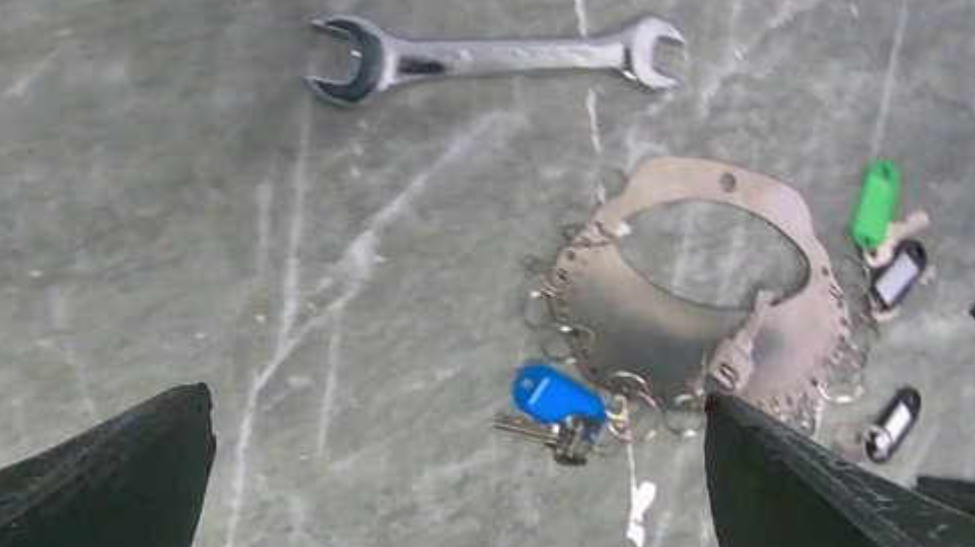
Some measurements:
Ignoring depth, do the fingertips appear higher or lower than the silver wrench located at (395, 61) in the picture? lower
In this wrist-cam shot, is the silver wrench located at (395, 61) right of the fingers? no
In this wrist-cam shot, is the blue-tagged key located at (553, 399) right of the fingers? yes
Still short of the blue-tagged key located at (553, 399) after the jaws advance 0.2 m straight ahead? no
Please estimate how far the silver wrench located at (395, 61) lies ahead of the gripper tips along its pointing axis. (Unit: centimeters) about 21.1 cm
